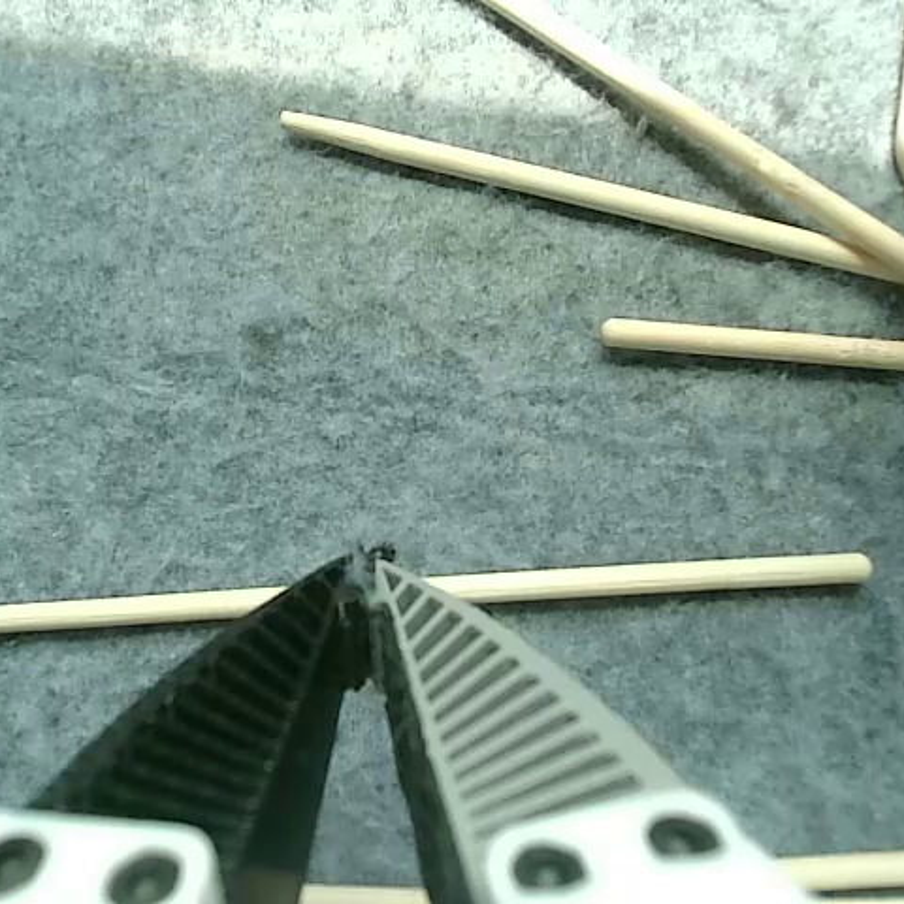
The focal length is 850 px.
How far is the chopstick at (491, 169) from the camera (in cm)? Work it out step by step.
True size ≈ 12.4 cm
Endpoints: (282, 119), (879, 262)
Apparent size = √((879 - 282)² + (262 - 119)²) = 614 px
Depth = focal length × true size / apparent size = 850 × 12.4 / 614 = 17.2 cm
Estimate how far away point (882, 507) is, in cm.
16.2
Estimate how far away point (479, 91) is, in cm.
18.3
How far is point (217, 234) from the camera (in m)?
0.182
